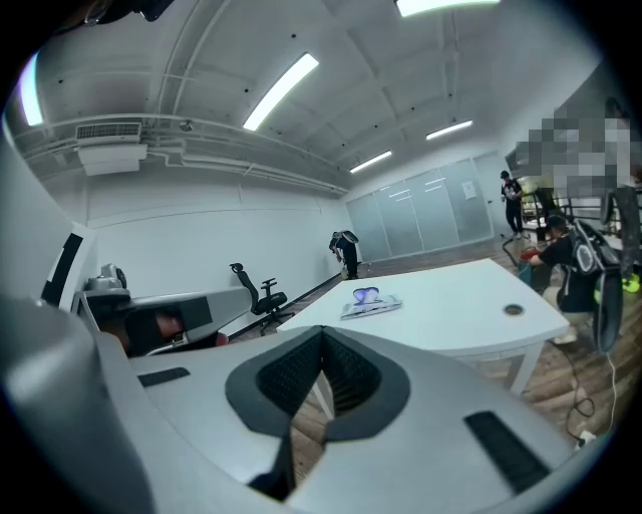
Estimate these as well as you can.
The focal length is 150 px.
How far does the camera sit from the spot at pixel 369,193? A rough figure will do. Answer: 4.6 meters.
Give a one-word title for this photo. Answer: Workspace
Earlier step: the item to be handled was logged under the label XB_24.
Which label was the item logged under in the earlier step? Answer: XB_24
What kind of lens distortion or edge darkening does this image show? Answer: The view is a wide fisheye with curved lines and black, darkened corners.
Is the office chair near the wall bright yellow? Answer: No, the office chair is black.
